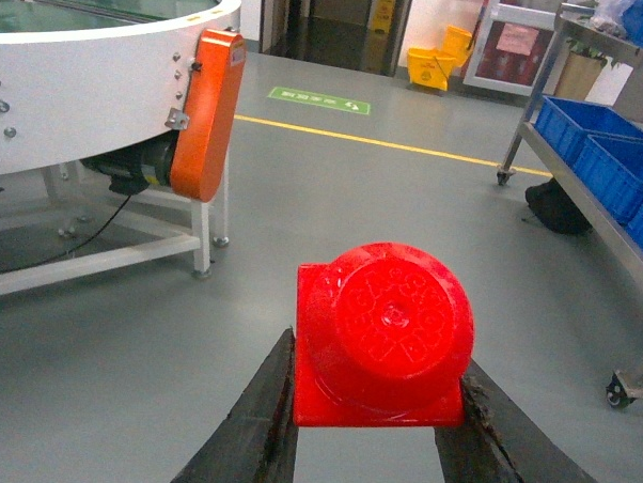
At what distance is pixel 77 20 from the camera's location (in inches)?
42.00

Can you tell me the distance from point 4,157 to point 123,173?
1.160ft

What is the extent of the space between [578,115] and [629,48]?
583 mm

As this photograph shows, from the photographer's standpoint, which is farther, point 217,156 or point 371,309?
point 217,156

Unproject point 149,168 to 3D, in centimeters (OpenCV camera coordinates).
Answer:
(-44.9, -18.9, 112.3)

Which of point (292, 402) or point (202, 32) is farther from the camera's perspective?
point (202, 32)

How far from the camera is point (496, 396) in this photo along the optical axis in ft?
0.241

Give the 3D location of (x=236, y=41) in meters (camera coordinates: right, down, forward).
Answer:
(-0.212, -0.499, 1.077)

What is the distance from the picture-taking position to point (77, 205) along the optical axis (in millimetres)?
1511

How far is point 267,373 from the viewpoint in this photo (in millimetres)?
76

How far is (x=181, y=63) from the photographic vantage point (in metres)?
1.024

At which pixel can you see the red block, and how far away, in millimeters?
[383, 339], 69 millimeters

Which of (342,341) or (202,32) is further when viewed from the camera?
(202,32)

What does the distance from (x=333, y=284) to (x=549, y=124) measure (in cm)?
228.0

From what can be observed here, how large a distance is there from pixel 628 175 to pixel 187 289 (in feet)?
5.039

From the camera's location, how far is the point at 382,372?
6.8cm

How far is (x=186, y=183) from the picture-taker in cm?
109.9

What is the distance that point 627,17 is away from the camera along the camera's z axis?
174.1 cm
